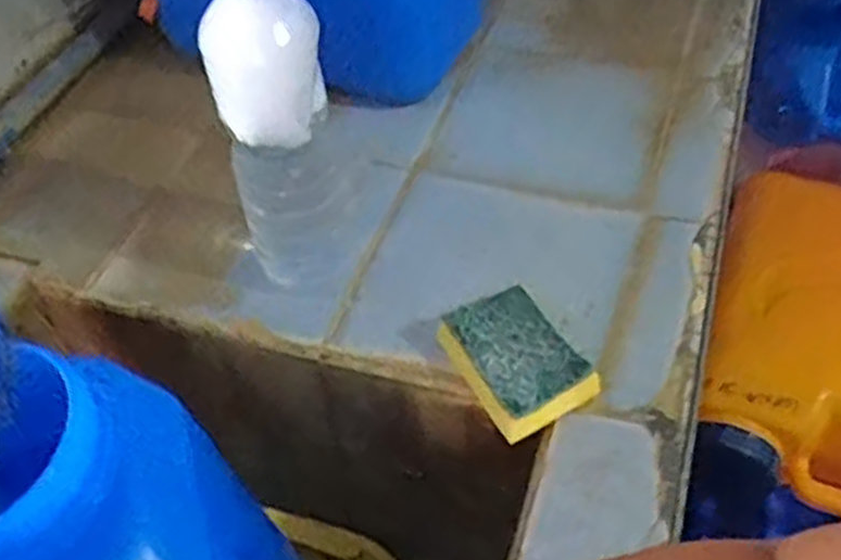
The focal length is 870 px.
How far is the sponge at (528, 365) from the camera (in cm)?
59.6
